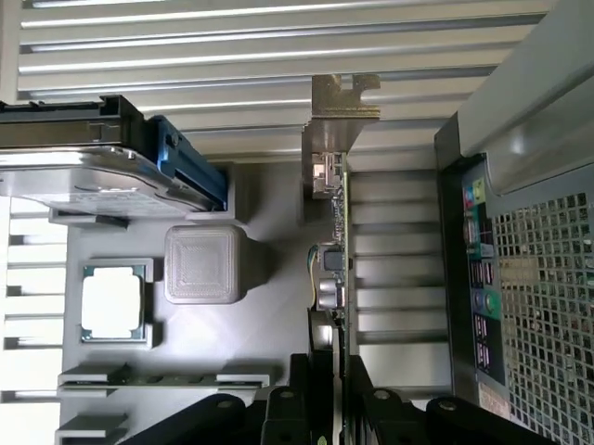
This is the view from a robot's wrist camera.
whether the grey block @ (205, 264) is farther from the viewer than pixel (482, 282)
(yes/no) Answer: no
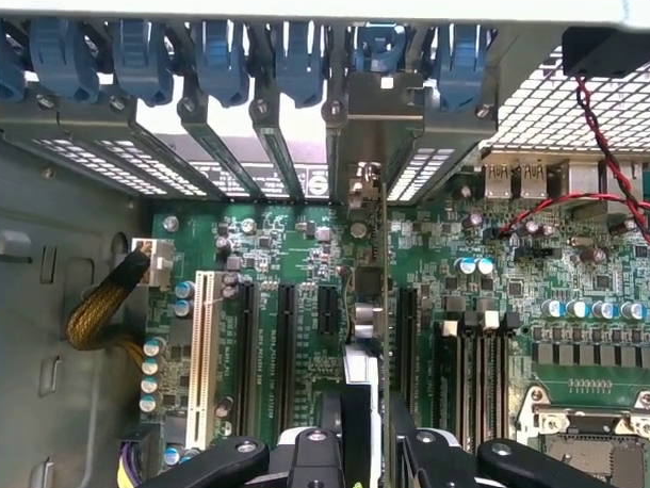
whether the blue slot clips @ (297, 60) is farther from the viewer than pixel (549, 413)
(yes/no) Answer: no
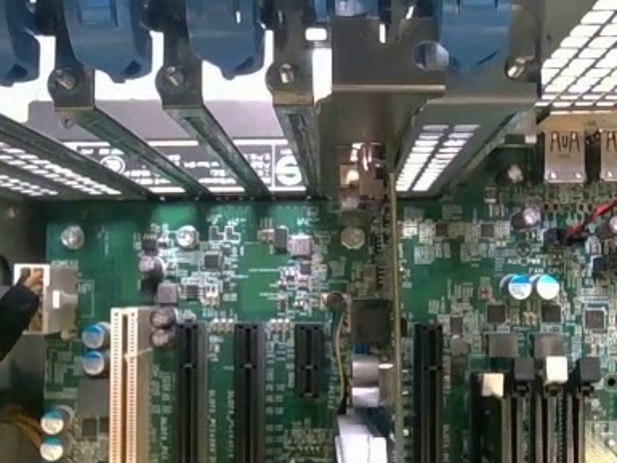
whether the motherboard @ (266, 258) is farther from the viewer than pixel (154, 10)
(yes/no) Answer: yes
